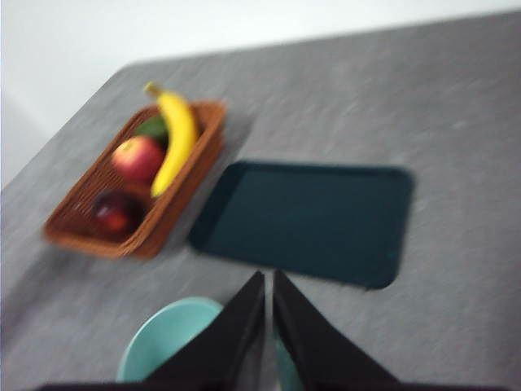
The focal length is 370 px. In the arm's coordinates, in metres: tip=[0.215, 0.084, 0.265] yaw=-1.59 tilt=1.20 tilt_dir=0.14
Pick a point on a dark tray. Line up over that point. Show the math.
Dark tray: at (306, 219)
Spot straight below the gripper: below the picture
Offset right in the picture: about -0.039 m
Offset up in the picture: about 0.229 m
Picture right, in the arm's axes = (cos(yaw), sin(yaw)) = (cos(-1.59), sin(-1.59)) = (-0.019, -1.000)
Picture up, in the arm's axes = (-sin(yaw), cos(yaw)) = (1.000, -0.019)
Move = offset right * picture right + offset up * picture up = -0.039 * (-0.019, -1.000) + 0.229 * (1.000, -0.019) = (0.230, 0.035) m
Goal = tip + move = (0.215, 0.084) + (0.230, 0.035) = (0.445, 0.119) m
Length of the move = sqrt(0.230^2 + 0.035^2) = 0.233 m
Lined up already (within 0.02 m)? 0.233 >= 0.02, so no
